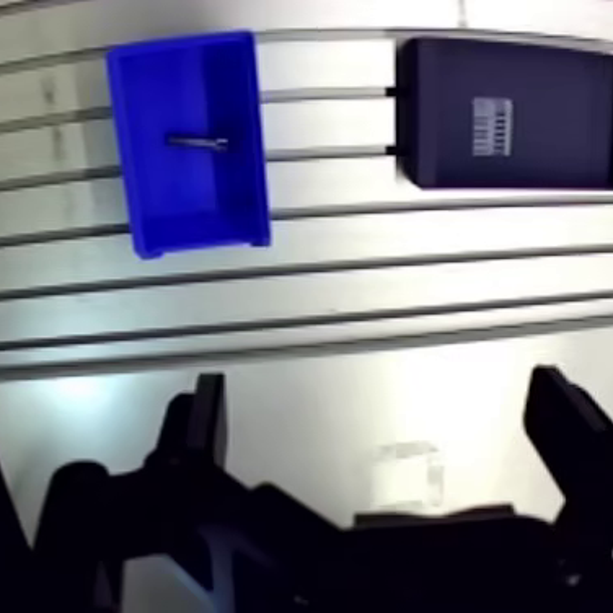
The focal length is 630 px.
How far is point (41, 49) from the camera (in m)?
0.451
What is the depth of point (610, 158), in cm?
51.1
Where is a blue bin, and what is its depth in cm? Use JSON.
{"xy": [186, 209], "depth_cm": 51.2}
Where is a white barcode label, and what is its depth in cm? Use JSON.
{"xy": [489, 127], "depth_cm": 49.6}
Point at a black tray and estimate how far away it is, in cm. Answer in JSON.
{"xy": [463, 162], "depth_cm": 50.7}
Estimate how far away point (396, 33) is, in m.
0.473
